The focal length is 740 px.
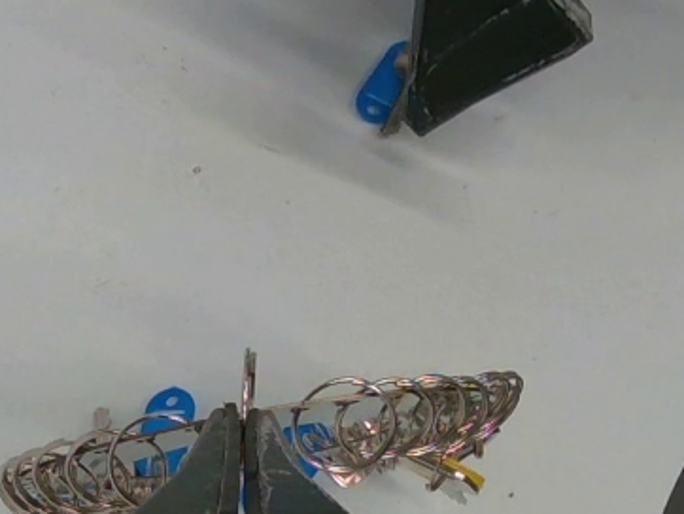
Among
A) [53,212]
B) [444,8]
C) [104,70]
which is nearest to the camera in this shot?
[444,8]

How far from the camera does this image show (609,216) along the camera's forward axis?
1.161ft

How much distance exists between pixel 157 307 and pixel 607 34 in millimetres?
255

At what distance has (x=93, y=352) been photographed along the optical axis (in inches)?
12.55

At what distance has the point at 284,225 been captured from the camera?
1.134ft

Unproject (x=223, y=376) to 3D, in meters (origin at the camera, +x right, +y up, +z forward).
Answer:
(-0.052, -0.052, 0.317)

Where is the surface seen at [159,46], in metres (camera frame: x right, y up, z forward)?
(-0.093, 0.107, 0.380)

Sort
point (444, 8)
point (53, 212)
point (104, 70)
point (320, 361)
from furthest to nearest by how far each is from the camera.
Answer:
point (104, 70) > point (53, 212) > point (320, 361) > point (444, 8)

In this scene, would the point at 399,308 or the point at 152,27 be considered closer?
the point at 399,308

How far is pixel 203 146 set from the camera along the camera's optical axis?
359 mm

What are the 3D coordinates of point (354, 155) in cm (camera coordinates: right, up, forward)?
(0.5, 4.7, 36.0)

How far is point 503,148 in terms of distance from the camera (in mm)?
365

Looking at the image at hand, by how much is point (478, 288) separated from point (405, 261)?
3.4cm

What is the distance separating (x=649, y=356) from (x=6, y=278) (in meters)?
0.289

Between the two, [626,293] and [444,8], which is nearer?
[444,8]

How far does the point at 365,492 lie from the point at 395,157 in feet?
0.511

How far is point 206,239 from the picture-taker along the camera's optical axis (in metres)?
0.341

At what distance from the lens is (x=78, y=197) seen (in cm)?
34.7

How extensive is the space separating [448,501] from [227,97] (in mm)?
216

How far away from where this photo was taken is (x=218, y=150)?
14.13 inches

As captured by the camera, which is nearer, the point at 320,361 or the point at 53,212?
the point at 320,361

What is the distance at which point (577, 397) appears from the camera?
32.2cm

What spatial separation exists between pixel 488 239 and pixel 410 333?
57 mm
